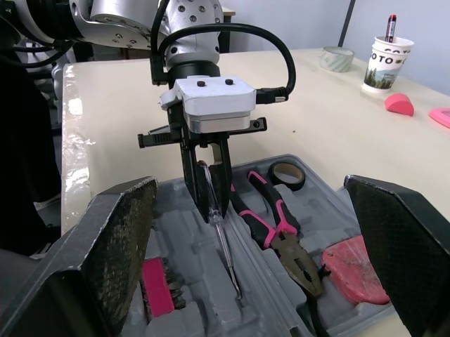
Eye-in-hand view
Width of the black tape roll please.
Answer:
4.3 cm
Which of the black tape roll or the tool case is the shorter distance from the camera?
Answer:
the tool case
